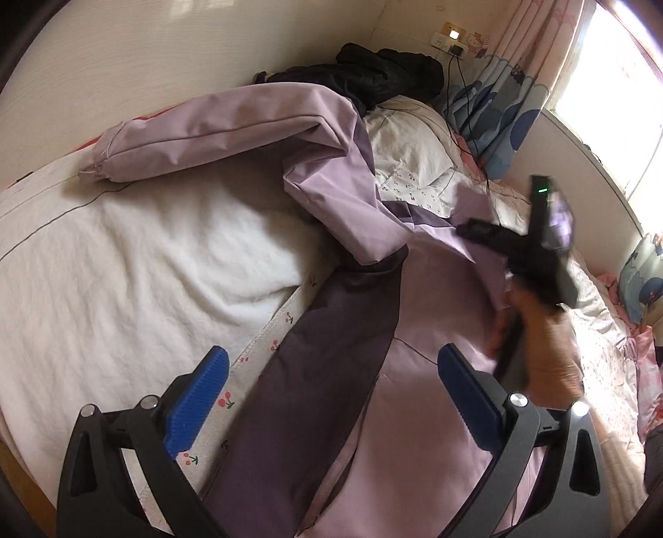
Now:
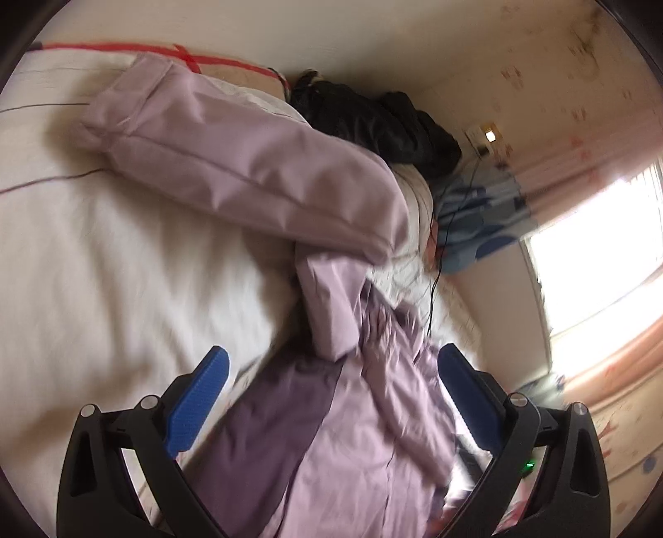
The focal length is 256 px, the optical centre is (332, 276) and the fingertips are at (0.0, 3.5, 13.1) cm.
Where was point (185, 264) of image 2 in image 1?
[178, 216]
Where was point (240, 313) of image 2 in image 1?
[244, 245]
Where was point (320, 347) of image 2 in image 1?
[356, 256]
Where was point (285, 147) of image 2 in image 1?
[204, 108]
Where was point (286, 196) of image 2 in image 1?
[218, 131]
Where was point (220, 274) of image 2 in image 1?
[212, 218]
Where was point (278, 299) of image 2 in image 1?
[292, 232]
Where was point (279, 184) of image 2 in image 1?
[209, 128]
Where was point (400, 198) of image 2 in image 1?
[320, 89]
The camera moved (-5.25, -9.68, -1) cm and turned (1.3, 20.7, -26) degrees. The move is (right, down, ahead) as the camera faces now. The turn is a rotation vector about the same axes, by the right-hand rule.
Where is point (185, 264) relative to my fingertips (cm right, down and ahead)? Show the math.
Same point in image 1: (178, 216)
Lens distortion: too large to triangulate
Estimated depth ≈ 13.0 cm
Right of the camera ≈ -8.5 cm
Down from the camera ≈ -0.7 cm
Offset = (right, down, depth) - fingertips = (-8.5, -0.7, 13.0) - (0.0, 3.5, 13.1) = (-8.5, -4.2, -0.1) cm
Would closing now pinch that exact spot? no
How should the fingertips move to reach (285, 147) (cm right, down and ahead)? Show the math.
Same point in image 1: (204, 108)
Lens distortion: too large to triangulate
Estimated depth ≈ 12.9 cm
Right of the camera ≈ -2.6 cm
Down from the camera ≈ -7.3 cm
Offset = (right, down, depth) - fingertips = (-2.6, -7.3, 12.9) - (0.0, 3.5, 13.1) = (-2.6, -10.8, -0.2) cm
Would closing now pinch that exact spot? no
